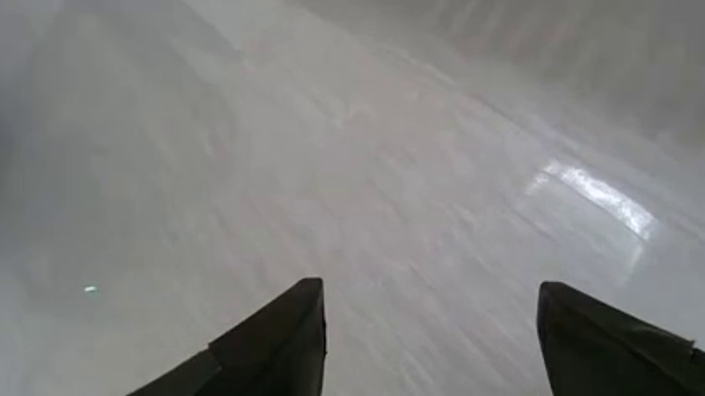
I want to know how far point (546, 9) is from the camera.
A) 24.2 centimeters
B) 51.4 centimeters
A)
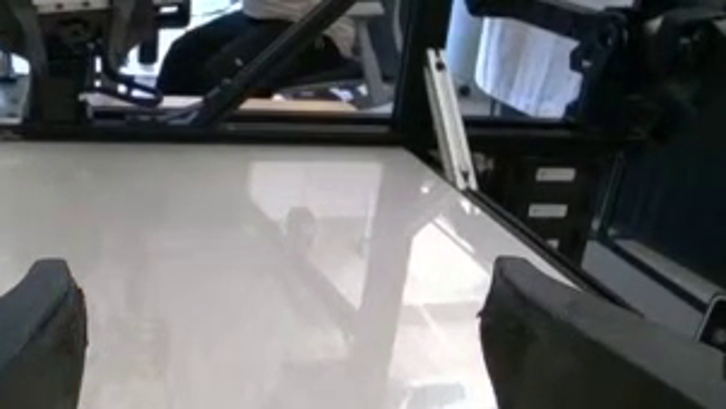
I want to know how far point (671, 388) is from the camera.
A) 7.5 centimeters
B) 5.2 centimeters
A)
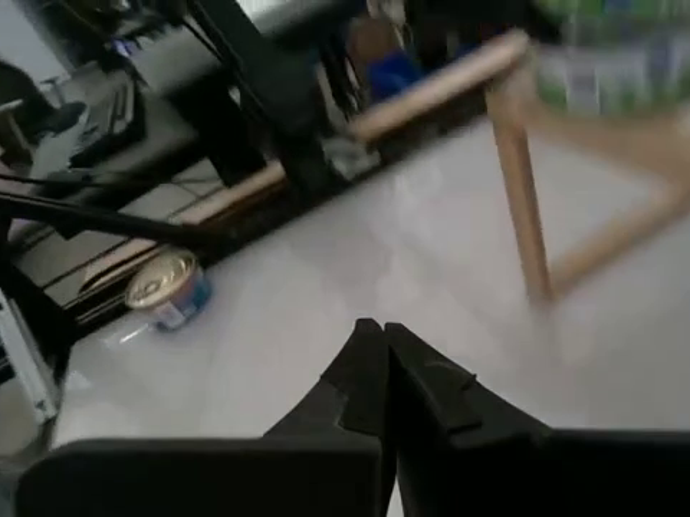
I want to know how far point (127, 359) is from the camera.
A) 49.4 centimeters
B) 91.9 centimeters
A)
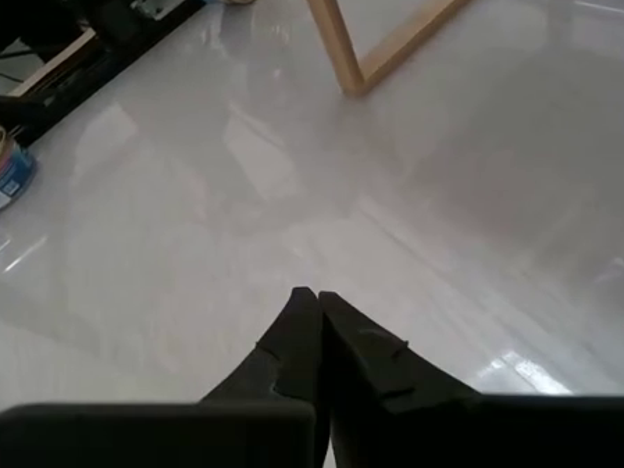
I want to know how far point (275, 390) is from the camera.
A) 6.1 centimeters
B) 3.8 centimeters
A)
